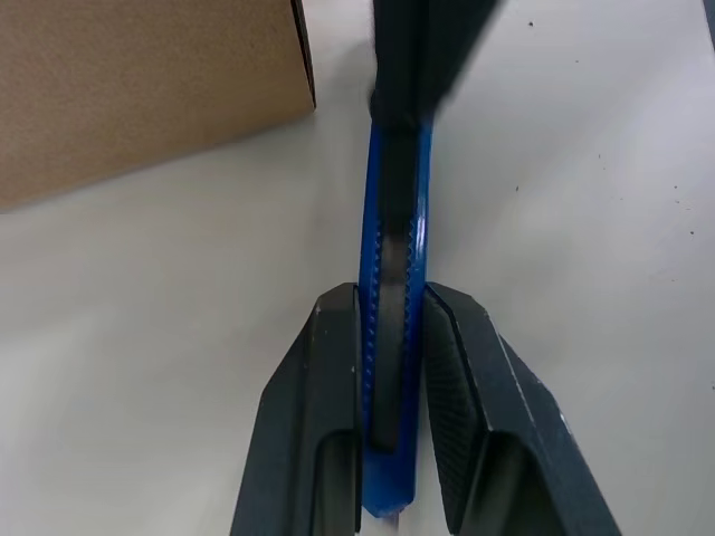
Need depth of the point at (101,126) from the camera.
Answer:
0.102 m
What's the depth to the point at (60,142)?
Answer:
0.104 m
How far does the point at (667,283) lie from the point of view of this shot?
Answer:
0.109 m
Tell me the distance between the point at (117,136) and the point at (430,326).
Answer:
0.088 m
